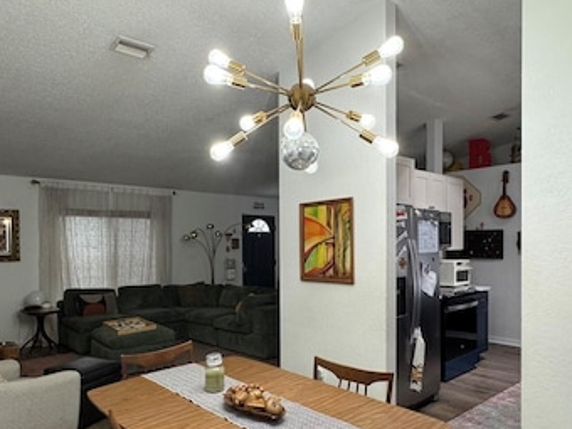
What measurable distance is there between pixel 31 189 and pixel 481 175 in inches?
256

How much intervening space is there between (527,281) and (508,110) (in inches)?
145

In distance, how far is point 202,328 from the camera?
6.22m

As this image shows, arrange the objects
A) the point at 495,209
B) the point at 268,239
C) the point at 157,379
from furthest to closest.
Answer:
the point at 268,239, the point at 495,209, the point at 157,379

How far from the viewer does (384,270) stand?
3139 millimetres

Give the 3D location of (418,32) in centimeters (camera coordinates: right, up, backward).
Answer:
(105, 144, -371)

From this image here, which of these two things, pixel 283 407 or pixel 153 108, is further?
pixel 153 108

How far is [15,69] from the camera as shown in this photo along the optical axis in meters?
3.64

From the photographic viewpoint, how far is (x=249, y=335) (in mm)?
5469

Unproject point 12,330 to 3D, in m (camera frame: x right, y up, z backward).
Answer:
(-3.77, -1.61, -5.66)

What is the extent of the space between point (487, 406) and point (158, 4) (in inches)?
166

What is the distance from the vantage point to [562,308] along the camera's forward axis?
2.39 m

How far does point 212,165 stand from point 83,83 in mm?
2772

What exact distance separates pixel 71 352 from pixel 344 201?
4.45 m

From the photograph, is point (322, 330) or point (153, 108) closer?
point (322, 330)

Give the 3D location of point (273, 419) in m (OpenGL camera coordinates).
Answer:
(-0.06, -0.85, -1.72)

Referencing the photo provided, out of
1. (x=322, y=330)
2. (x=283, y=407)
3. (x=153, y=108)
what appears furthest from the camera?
(x=153, y=108)

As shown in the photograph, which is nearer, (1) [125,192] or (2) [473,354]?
(2) [473,354]

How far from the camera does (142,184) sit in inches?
274

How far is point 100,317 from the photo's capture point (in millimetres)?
5594

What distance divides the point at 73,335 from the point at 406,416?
504 centimetres

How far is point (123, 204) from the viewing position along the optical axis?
6.85 m

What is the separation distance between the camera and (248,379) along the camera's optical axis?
225cm
